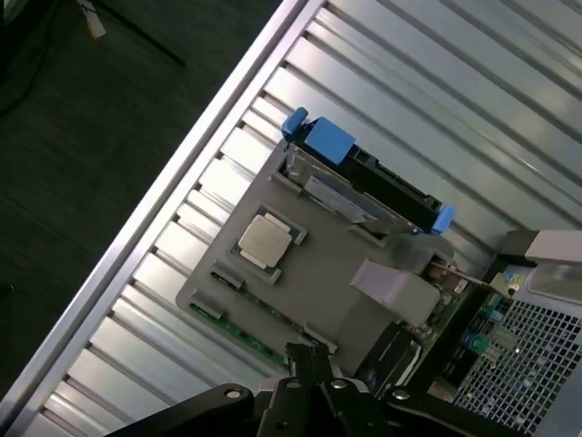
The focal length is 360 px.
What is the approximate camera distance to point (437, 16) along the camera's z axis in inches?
15.29

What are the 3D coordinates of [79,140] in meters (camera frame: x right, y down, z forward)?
(-0.727, -0.283, 1.224)

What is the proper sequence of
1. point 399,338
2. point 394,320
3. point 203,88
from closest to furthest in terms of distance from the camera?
point 399,338
point 394,320
point 203,88

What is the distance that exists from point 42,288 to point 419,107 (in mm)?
1315

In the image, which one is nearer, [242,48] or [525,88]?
[525,88]

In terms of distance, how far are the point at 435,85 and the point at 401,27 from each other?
73 mm

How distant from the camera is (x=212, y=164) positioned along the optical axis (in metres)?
0.377

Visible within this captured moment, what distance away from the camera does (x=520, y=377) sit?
0.883 feet

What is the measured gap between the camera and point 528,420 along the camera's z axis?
24.1 centimetres

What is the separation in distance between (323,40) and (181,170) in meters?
0.207

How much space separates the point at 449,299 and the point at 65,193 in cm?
129.5

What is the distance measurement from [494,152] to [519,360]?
0.712ft

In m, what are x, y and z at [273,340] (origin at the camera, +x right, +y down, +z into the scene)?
(-0.017, 0.120, 0.364)

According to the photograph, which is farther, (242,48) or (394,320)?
(242,48)

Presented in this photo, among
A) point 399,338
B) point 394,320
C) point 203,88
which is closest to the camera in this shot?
point 399,338

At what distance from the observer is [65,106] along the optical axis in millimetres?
1232

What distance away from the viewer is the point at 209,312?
0.342 meters

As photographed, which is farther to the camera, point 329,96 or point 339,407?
point 329,96

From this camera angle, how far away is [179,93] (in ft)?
4.057

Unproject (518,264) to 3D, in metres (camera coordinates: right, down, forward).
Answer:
(0.222, 0.041, 0.345)

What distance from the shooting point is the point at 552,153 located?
0.387 metres

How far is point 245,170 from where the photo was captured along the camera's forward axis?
38.1 centimetres

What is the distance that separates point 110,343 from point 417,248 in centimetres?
33.4
